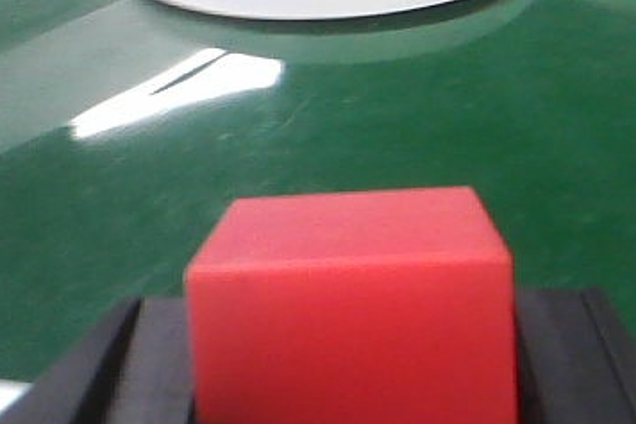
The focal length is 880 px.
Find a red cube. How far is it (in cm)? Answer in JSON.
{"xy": [352, 312], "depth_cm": 9.6}
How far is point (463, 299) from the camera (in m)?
0.097
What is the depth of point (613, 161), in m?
0.610
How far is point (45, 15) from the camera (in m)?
0.928
